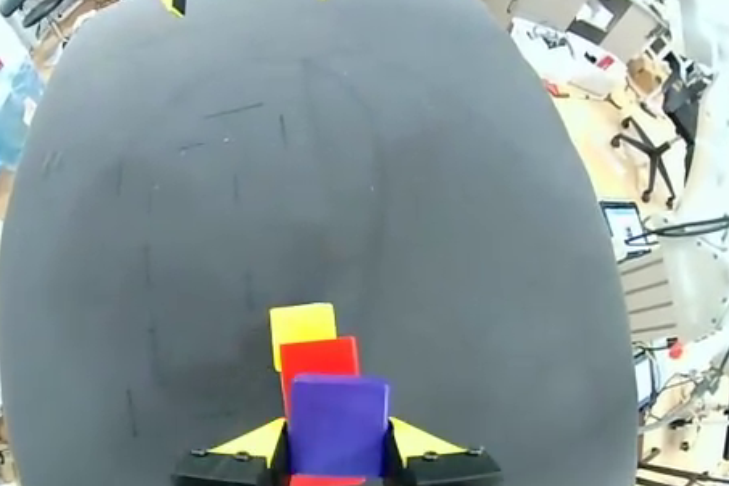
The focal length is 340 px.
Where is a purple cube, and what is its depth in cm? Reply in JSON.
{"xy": [340, 412], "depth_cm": 10.3}
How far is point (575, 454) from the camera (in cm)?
24.3
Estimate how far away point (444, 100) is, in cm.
30.0
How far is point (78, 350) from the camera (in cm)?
23.0
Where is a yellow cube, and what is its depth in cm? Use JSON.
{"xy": [304, 321], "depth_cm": 16.2}
